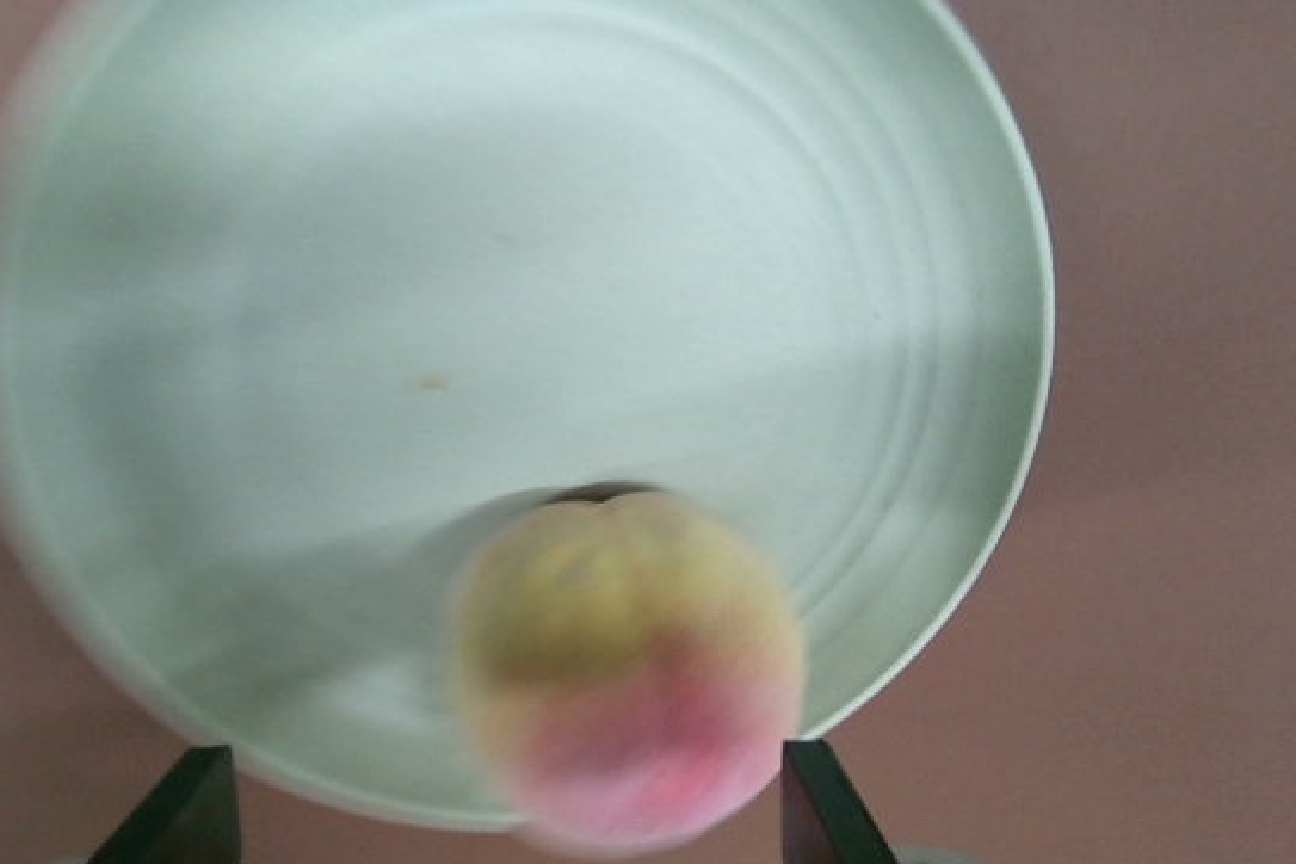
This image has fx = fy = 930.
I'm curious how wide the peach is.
78 millimeters
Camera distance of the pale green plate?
196 millimeters
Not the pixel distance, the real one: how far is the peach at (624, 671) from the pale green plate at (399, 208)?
107 millimeters
